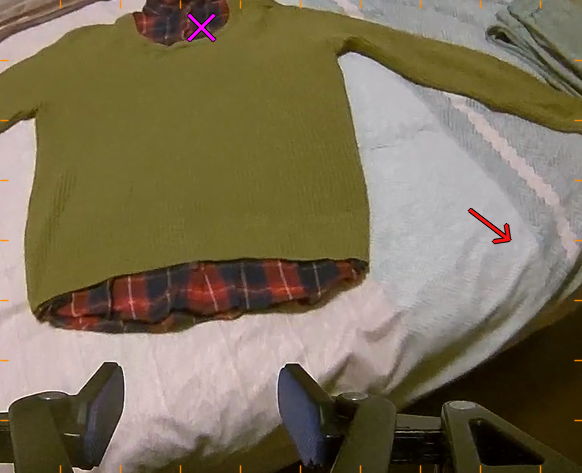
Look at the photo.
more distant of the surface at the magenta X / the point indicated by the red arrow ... surface at the magenta X
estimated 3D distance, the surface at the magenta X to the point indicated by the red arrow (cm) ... 59.9
